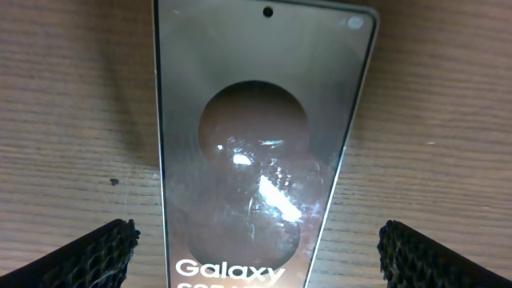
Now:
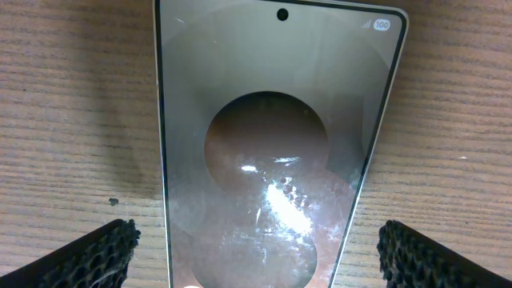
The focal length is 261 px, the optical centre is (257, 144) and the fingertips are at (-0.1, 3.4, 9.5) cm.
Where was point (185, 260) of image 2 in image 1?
[180, 235]
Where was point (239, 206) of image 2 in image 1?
[230, 185]
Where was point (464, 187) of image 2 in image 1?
[432, 170]
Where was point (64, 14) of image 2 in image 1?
[70, 7]
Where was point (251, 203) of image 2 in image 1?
[240, 182]
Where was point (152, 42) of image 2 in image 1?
[151, 36]
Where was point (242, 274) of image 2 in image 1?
[232, 248]
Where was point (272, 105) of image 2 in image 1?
[259, 92]
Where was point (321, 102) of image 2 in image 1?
[302, 92]
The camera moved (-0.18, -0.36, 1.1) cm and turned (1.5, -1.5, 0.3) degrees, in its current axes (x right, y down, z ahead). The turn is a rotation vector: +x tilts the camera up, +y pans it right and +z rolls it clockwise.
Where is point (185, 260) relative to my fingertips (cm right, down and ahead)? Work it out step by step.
In image 1: (180, 235)
Lens distortion: small
With the camera's turn undone = (180, 235) rotated by (-1.5, 1.5, -0.3) degrees = (187, 242)
Parallax in y = 242 - 260 = -18 px
Pixels from centre = 242 - 144 = 98 px
Depth = (focal length × move down - pixels from centre × move ahead) / parallax = (261 × (-0.36) - 98 × 1.1) / (-18) = (-93.96 - 107.8) / (-18) = -201.76 / (-18) = 11.2 cm
Right of the camera = (x - centre x) × depth / focal length = (185 - 257) × 11.2 / 261 = -3.1 cm
Down from the camera = (y - centre y) × depth / focal length = (260 - 144) × 11.2 / 261 = 5.0 cm
Offset = (right, down, depth) - fingertips = (-3.1, 5.0, 11.2) - (-0.1, 3.4, 9.5) = (-3.0, 1.6, 1.7) cm
Between the fingers? no
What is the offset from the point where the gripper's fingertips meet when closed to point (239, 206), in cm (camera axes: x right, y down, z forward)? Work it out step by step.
In image 1: (230, 185)
Lens distortion: small
With the camera's turn undone = (230, 185) rotated by (-1.5, 1.5, -0.3) degrees = (237, 192)
Parallax in y = 192 - 206 = -14 px
Pixels from centre = 192 - 144 = 48 px
Depth = (focal length × move down - pixels from centre × move ahead) / parallax = (261 × (-0.36) - 48 × 1.1) / (-14) = (-93.96 - 52.8) / (-14) = -146.76 / (-14) = 10.5 cm
Right of the camera = (x - centre x) × depth / focal length = (239 - 257) × 10.5 / 261 = -0.7 cm
Down from the camera = (y - centre y) × depth / focal length = (206 - 144) × 10.5 / 261 = 2.5 cm
Offset = (right, down, depth) - fingertips = (-0.7, 2.5, 10.5) - (-0.1, 3.4, 9.5) = (-0.6, -0.9, 1.0) cm
Between the fingers? maybe
